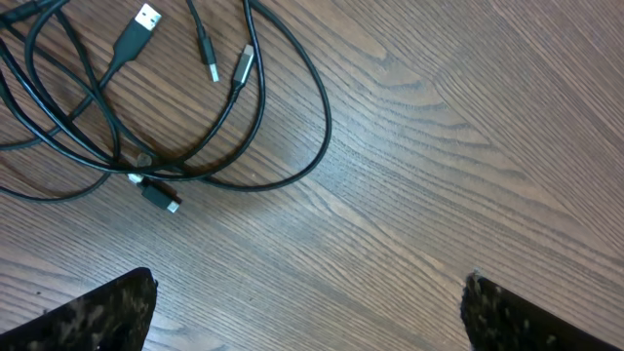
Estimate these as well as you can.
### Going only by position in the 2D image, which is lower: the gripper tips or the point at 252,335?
the point at 252,335

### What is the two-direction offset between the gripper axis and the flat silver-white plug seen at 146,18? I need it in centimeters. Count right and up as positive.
[-11.3, 7.5]

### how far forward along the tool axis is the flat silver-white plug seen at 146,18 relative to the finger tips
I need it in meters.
0.168

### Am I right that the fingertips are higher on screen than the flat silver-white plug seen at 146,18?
no

